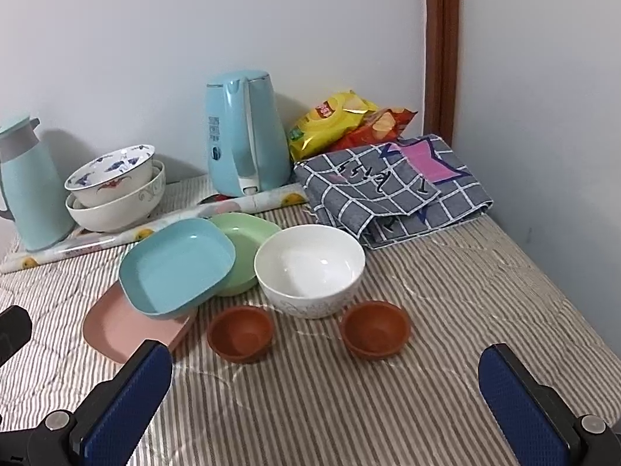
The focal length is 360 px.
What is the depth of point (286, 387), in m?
0.333
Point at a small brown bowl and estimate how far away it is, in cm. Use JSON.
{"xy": [241, 332], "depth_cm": 38.1}
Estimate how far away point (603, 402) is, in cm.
27.7
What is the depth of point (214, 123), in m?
0.541
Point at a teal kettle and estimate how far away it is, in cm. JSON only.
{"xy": [248, 148], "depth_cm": 49.8}
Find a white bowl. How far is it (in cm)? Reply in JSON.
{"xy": [310, 268], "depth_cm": 43.9}
